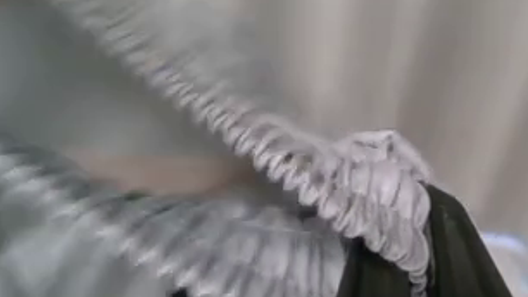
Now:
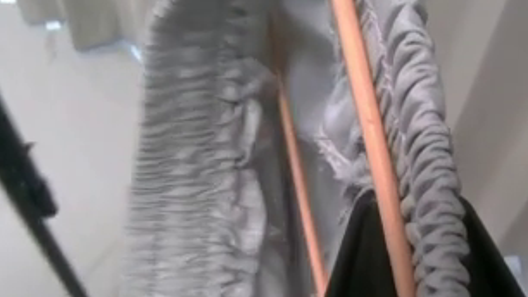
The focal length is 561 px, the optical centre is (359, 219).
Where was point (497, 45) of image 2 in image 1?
out of view
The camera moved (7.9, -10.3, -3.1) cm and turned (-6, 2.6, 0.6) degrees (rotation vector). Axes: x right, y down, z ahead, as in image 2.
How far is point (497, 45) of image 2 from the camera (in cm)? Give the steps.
Match in image 1: out of view, so can't triangulate
Depth by eye: about 98.8 cm
